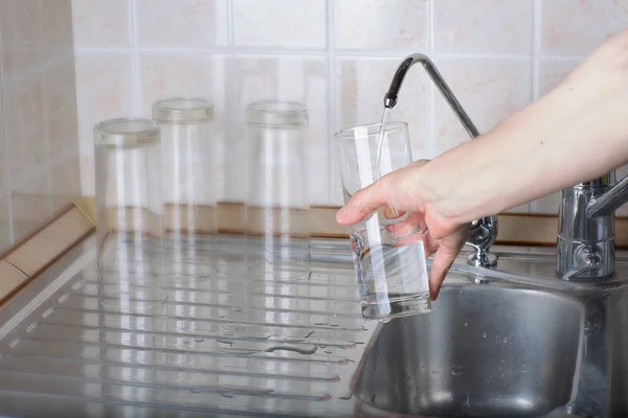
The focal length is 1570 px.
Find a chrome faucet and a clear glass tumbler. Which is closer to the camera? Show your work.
Chrome faucet: pixel (478, 227), depth: about 150.3 cm
Clear glass tumbler: pixel (379, 231), depth: about 127.8 cm
Depths: 127.8 < 150.3
Closer to the camera: clear glass tumbler
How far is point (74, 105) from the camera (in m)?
1.630
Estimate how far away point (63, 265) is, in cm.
154.0
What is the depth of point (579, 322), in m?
1.441
